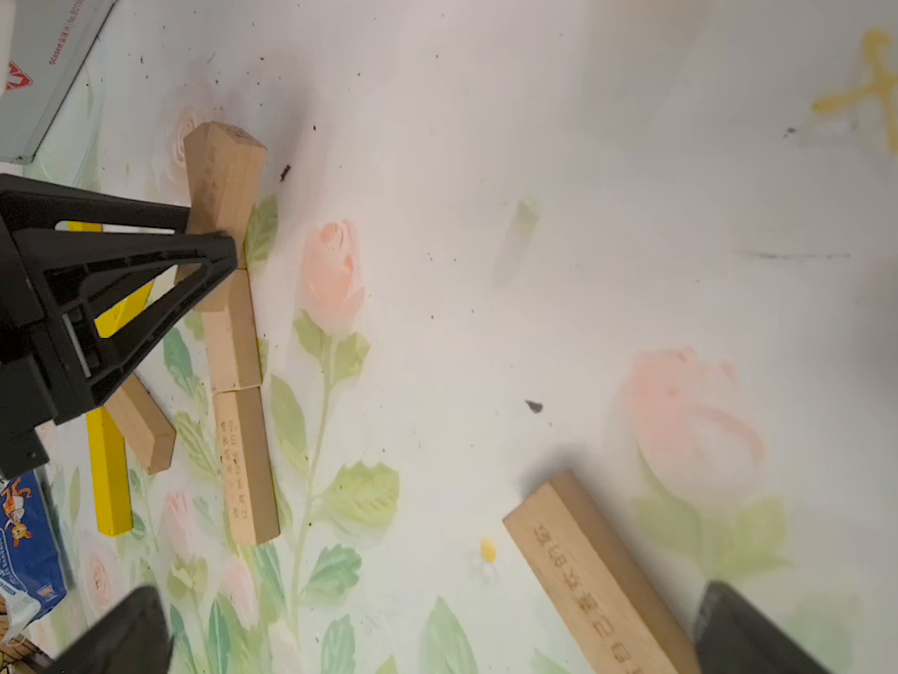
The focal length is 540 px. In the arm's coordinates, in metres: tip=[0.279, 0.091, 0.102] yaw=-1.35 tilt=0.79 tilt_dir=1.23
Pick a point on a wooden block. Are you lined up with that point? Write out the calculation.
Wooden block: pixel (633, 642)
Going straight down, the gripper lands at: (634, 454)
Error right in the image ≈ 0.007 m
Error up in the image ≈ -0.046 m
Image right, in the arm's axes = (cos(yaw), sin(yaw)) = (cos(-1.35), sin(-1.35)) = (0.219, -0.976)
Image up, in the arm's axes = (-sin(yaw), cos(yaw)) = (0.976, 0.219)
Move = error right * image right + error up * image up = 0.007 * (0.219, -0.976) + (-0.046) * (0.976, 0.219) = (-0.043, -0.017) m
Target = tip + move = (0.279, 0.091) + (-0.043, -0.017) = (0.236, 0.074) m
Distance to move = sqrt((-0.043)^2 + (-0.017)^2) = 0.046 m
Lined up (within 0.02 m)? 0.046 >= 0.02, so no
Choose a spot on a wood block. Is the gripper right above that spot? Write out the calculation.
Wood block: pixel (133, 409)
Going straight down, the gripper lands at: (634, 454)
Error right in the image ≈ -0.329 m
Error up in the image ≈ -0.043 m (measured parallel to the ground, though from here the point appears above the landing spot)
Image right, in the arm's axes = (cos(yaw), sin(yaw)) = (cos(-1.35), sin(-1.35)) = (0.219, -0.976)
Image up, in the arm's axes = (-sin(yaw), cos(yaw)) = (0.976, 0.219)
Move = error right * image right + error up * image up = -0.329 * (0.219, -0.976) + (-0.043) * (0.976, 0.219) = (-0.114, 0.312) m
Target = tip + move = (0.279, 0.091) + (-0.114, 0.312) = (0.165, 0.403) m
Distance to move = sqrt((-0.114)^2 + 0.312^2) = 0.332 m
Lined up (within 0.02 m)? 0.332 >= 0.02, so no
